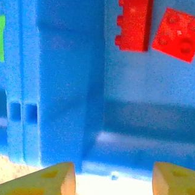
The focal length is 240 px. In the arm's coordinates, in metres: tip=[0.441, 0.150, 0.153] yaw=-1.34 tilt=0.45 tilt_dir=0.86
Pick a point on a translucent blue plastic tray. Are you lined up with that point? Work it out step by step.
Translucent blue plastic tray: pixel (60, 59)
Spot straight below the gripper: (152, 108)
Offset right in the picture: about -0.046 m
Offset up in the picture: about 0.046 m
Picture right, in the arm's axes = (cos(yaw), sin(yaw)) = (cos(-1.34), sin(-1.34)) = (0.229, -0.973)
Picture up, in the arm's axes = (-sin(yaw), cos(yaw)) = (0.973, 0.229)
Move = offset right * picture right + offset up * picture up = -0.046 * (0.229, -0.973) + 0.046 * (0.973, 0.229) = (0.034, 0.055) m
New position = tip + move = (0.441, 0.150) + (0.034, 0.055) = (0.475, 0.205) m
Length of the move = sqrt(0.034^2 + 0.055^2) = 0.065 m
Lined up (within 0.02 m)? 0.065 >= 0.02, so no
